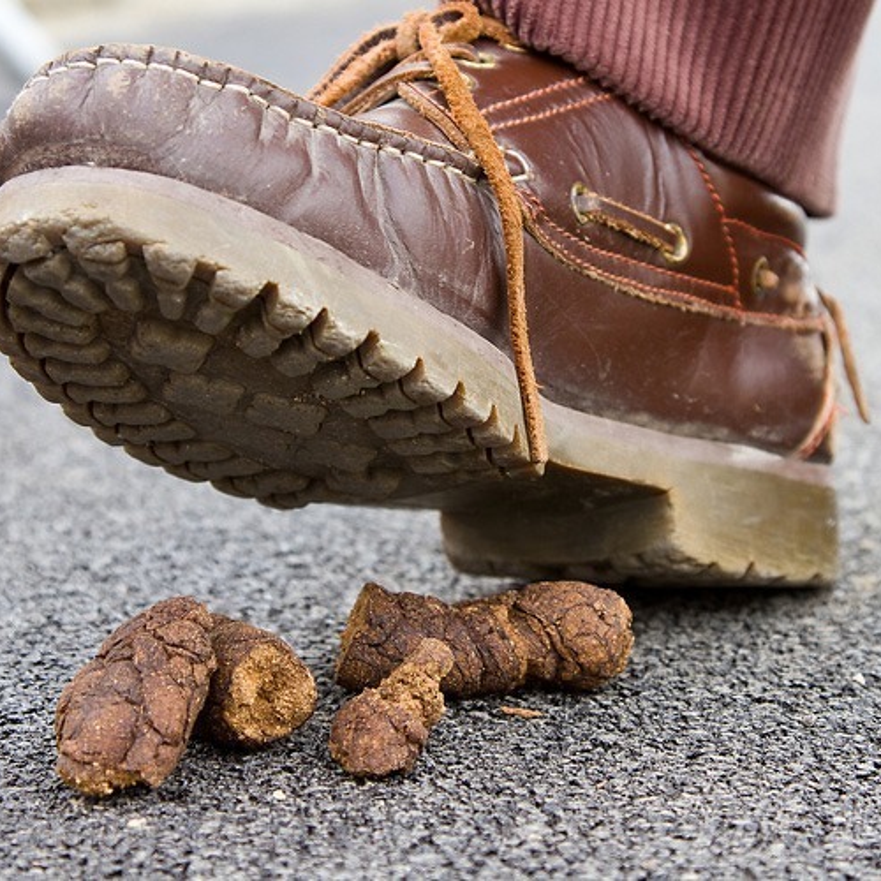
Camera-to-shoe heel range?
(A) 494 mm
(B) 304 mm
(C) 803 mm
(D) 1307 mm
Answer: C
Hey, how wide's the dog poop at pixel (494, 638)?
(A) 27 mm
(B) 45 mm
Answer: A
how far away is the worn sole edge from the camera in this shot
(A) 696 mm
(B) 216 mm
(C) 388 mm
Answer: A
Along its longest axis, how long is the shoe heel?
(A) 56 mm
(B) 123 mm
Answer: B
